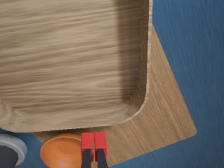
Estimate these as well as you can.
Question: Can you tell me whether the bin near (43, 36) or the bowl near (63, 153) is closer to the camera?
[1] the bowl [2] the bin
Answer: 2

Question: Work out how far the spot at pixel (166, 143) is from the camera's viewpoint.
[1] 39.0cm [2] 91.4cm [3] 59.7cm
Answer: 1

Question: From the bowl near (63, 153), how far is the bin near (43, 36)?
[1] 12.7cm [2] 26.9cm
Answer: 2

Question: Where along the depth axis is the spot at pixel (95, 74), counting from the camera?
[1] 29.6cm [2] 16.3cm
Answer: 1

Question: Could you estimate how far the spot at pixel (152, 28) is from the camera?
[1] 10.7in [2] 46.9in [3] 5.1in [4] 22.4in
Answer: 1

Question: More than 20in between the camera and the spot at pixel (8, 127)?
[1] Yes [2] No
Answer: 2

